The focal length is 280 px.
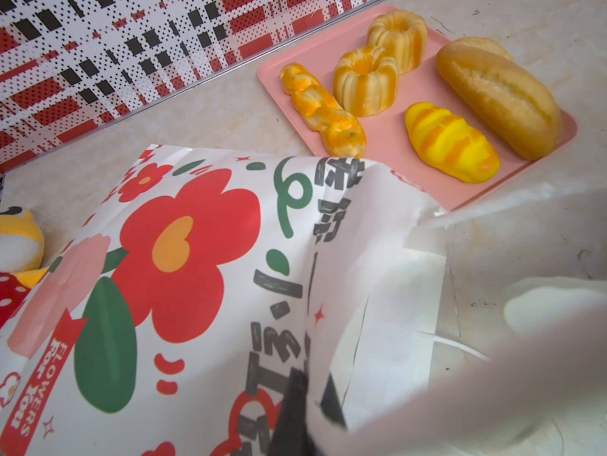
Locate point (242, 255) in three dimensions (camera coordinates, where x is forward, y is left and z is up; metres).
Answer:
(0.142, 0.031, -0.013)

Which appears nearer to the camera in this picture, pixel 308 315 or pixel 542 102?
pixel 308 315

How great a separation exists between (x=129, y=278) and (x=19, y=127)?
52.6 centimetres

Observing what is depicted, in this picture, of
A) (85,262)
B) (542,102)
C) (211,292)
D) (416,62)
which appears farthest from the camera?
(416,62)

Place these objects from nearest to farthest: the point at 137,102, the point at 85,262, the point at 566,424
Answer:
the point at 85,262 < the point at 566,424 < the point at 137,102

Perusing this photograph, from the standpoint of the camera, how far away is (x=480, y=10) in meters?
0.450

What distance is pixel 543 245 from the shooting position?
25.9 centimetres

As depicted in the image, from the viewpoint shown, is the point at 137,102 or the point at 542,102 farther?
the point at 137,102

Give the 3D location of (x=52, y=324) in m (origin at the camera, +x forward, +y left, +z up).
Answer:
(0.154, 0.137, -0.049)

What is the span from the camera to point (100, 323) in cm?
14.3

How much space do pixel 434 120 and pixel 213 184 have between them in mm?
258

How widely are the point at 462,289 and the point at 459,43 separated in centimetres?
29.4

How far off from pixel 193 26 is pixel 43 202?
0.353 metres

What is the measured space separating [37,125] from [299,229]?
58.5 centimetres

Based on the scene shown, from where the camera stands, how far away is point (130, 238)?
16.8 cm

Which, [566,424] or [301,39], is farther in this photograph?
[301,39]

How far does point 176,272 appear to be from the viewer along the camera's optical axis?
0.145 m

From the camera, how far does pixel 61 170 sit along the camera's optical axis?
0.448 meters

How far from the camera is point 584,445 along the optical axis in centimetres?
19.0

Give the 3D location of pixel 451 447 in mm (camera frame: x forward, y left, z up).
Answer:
(204, -112, -154)

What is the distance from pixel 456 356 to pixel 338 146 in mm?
236

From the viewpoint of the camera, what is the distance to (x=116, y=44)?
0.452 metres

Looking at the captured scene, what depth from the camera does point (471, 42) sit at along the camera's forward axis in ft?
1.121
